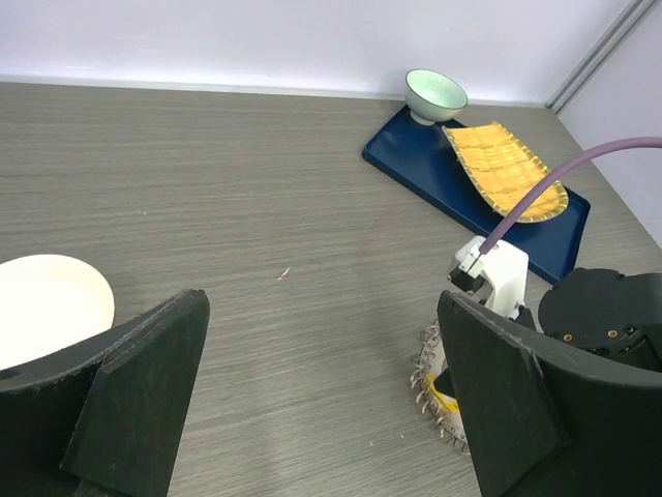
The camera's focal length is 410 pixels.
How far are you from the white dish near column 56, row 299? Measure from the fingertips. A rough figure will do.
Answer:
302 mm
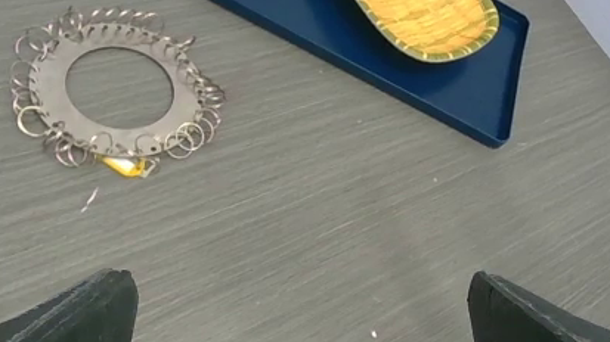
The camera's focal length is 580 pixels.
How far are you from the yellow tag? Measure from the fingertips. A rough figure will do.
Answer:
331 mm
